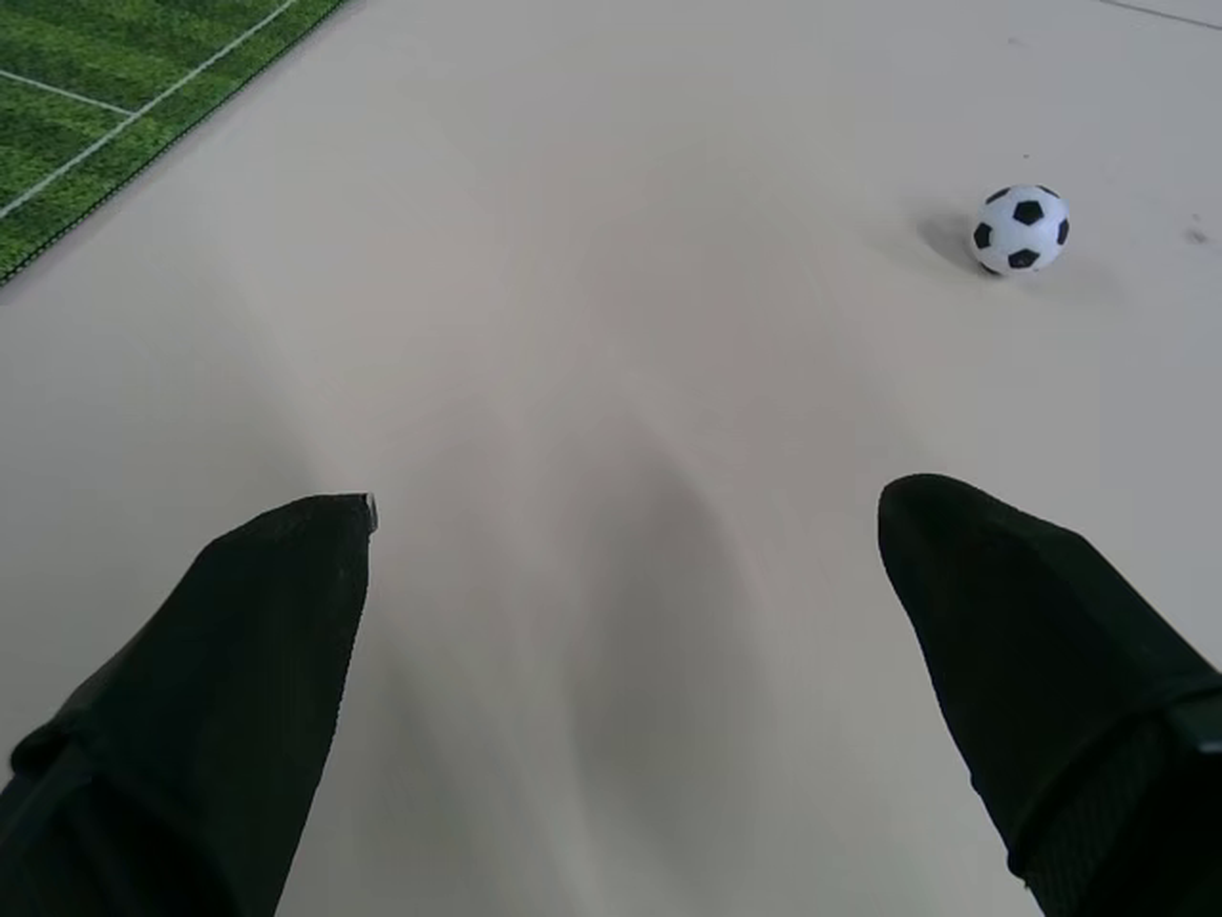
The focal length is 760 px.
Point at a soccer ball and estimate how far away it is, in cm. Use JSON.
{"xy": [1020, 234], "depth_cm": 17.9}
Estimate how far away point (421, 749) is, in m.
0.110
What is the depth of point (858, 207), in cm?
19.7
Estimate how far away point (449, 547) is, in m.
0.131
